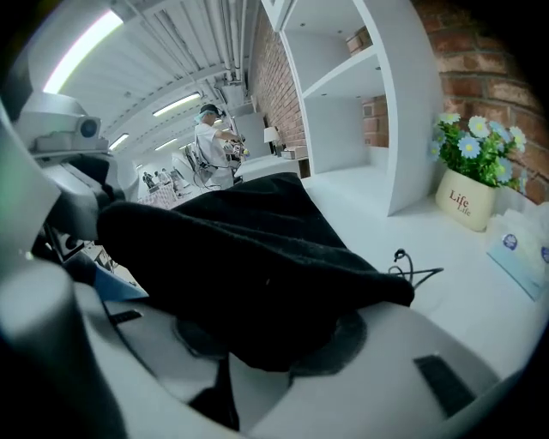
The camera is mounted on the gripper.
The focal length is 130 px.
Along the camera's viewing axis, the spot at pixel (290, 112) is 105cm out.
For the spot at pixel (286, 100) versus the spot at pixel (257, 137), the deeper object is the spot at pixel (257, 137).
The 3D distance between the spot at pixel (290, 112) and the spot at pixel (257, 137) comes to 111cm.
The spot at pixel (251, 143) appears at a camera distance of 203cm.
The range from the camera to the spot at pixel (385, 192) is 17cm.
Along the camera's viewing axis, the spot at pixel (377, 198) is 22cm out.
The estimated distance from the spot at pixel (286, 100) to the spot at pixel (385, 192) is 135cm.
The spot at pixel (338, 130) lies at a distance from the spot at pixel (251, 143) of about 203cm.
